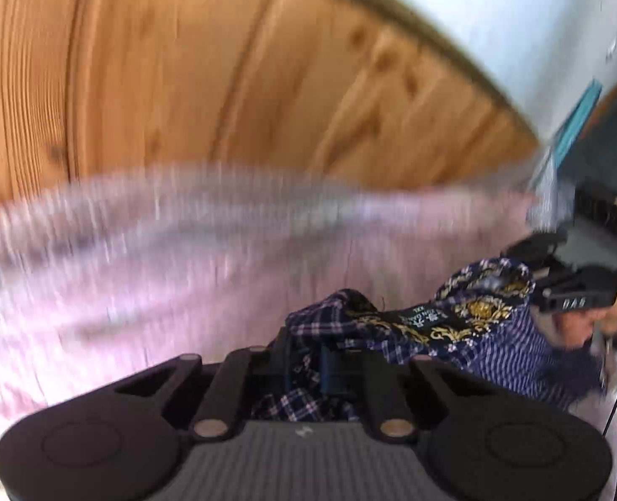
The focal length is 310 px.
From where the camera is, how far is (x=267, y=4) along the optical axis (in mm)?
133

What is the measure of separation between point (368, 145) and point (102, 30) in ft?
0.72

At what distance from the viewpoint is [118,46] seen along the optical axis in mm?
109

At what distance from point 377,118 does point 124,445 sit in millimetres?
270

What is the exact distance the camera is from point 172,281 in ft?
0.49

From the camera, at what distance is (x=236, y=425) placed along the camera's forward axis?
5.9cm

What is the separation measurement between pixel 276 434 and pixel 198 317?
102 mm

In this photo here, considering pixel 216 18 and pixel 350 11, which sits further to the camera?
pixel 350 11

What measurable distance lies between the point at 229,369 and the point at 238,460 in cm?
3.7

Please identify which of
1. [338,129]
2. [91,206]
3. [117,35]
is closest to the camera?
[117,35]

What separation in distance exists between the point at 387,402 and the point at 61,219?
0.542ft

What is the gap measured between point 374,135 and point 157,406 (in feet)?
0.83

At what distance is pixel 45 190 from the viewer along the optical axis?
4.58 inches

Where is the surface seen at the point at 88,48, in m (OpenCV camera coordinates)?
(-0.102, -0.097, 0.099)

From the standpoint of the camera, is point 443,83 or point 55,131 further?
point 443,83

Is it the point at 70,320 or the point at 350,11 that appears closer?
the point at 70,320

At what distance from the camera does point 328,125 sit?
0.731ft

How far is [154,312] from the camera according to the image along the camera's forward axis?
138mm

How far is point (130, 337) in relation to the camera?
128 mm

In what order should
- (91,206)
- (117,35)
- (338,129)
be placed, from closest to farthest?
(117,35) → (91,206) → (338,129)

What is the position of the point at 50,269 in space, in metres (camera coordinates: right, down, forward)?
(-0.134, 0.008, 0.124)

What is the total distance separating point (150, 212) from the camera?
0.15 m

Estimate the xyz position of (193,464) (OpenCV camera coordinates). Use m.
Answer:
(-0.021, 0.039, 0.046)
